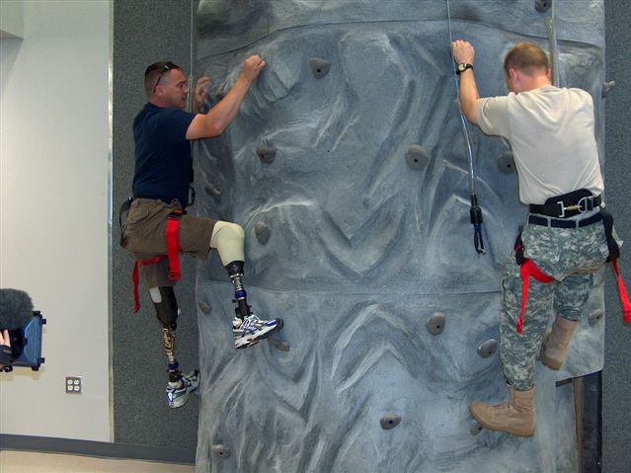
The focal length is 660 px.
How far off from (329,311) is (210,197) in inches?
34.5

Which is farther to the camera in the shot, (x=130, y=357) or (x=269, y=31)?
(x=130, y=357)

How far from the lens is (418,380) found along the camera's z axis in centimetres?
257

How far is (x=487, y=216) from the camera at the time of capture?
2.62 m

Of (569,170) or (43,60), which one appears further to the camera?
(43,60)

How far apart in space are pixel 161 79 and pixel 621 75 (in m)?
2.40

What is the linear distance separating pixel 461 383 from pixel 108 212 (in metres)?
2.47

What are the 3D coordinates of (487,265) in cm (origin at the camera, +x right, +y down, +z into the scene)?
(68, 11, 262)

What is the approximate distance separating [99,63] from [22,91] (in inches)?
22.2

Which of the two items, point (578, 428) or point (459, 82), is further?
point (578, 428)

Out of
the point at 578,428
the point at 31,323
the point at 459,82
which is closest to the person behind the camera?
the point at 31,323

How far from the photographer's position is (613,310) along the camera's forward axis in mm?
3645

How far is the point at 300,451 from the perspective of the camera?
8.73 ft

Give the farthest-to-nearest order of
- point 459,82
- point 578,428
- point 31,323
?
point 578,428 > point 459,82 > point 31,323

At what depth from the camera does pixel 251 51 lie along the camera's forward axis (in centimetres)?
281

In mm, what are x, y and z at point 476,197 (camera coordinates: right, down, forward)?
(629, -154, 2593)

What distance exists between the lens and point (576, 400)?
352cm

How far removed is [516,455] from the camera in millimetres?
2665

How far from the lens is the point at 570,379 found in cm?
300

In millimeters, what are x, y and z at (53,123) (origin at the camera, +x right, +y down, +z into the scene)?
(-1630, -701, 4138)

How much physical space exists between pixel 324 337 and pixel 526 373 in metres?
0.78

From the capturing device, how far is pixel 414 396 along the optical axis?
2.56 metres

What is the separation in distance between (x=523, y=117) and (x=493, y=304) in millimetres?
748
